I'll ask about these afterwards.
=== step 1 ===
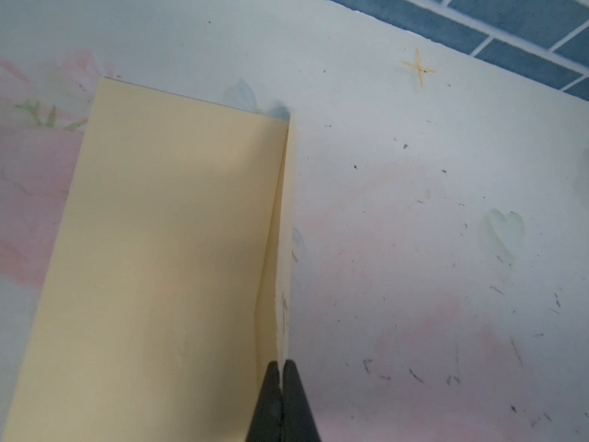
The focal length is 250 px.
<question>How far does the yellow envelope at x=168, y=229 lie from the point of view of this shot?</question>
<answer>About 0.122 meters</answer>
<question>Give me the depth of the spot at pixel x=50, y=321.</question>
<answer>About 0.097 meters</answer>
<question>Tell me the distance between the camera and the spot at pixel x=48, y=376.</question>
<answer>About 0.092 meters</answer>
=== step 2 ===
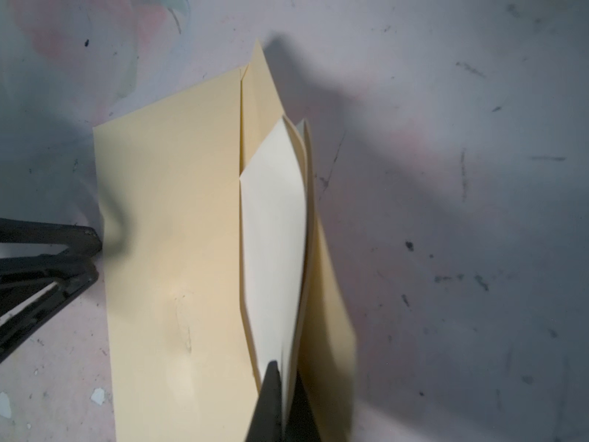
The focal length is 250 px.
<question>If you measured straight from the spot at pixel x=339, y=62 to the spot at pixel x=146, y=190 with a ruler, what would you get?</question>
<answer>About 0.117 meters</answer>
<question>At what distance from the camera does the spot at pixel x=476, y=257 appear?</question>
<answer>About 0.096 meters</answer>
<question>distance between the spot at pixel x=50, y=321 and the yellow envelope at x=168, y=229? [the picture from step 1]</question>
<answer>About 0.059 meters</answer>
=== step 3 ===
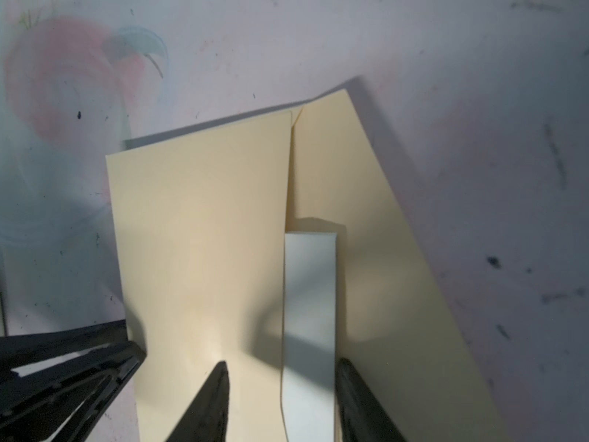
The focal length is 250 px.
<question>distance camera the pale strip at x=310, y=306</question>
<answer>About 0.091 meters</answer>
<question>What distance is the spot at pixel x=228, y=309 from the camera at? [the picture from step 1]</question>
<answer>About 0.120 meters</answer>
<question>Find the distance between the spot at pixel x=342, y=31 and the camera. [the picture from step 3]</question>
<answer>About 0.092 meters</answer>
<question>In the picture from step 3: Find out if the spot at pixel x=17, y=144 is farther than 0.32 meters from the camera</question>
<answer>No</answer>
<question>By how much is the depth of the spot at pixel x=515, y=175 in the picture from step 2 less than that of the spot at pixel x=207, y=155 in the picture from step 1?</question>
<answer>0.045 meters</answer>
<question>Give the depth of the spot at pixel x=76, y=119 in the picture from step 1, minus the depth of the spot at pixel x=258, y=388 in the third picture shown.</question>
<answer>0.022 meters</answer>
